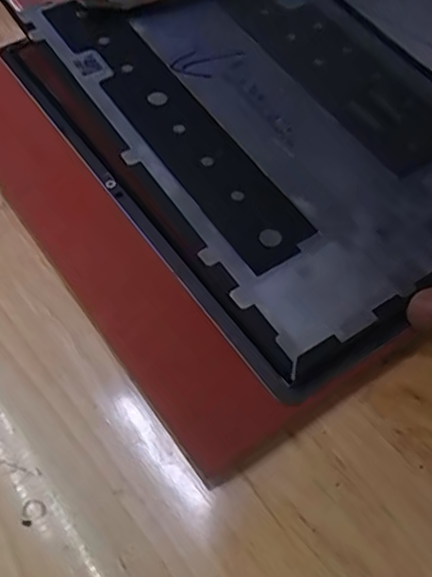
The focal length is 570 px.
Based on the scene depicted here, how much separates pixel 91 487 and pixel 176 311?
0.07 m

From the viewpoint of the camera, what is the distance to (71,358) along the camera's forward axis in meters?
0.20

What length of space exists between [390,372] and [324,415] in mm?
28

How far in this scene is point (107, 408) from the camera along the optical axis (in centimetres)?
18.9

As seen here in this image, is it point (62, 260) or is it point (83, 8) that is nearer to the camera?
point (62, 260)

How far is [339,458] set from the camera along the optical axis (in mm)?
173

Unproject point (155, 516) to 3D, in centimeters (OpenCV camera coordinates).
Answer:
(-1.8, 6.8, 16.7)

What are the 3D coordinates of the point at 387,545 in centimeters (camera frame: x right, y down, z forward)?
(4.9, 7.3, 15.7)

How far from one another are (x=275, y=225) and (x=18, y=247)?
0.347 feet

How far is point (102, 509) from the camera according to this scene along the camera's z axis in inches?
6.63

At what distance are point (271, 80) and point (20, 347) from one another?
15.0cm

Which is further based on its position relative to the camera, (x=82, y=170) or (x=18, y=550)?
(x=82, y=170)

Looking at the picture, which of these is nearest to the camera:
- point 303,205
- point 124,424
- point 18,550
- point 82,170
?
point 18,550

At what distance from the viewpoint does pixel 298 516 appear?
16.4 centimetres

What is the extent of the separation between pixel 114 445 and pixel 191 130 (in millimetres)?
126

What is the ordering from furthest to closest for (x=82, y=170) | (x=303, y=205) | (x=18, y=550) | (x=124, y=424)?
1. (x=82, y=170)
2. (x=303, y=205)
3. (x=124, y=424)
4. (x=18, y=550)

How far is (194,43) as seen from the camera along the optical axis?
256 millimetres

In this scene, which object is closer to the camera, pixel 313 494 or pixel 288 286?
pixel 313 494

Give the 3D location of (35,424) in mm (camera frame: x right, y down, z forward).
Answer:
(-60, 45, 186)

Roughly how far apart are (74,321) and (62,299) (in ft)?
0.04

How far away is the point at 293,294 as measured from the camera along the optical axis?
0.19 m

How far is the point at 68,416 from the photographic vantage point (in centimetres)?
18.8

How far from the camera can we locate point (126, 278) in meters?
0.21
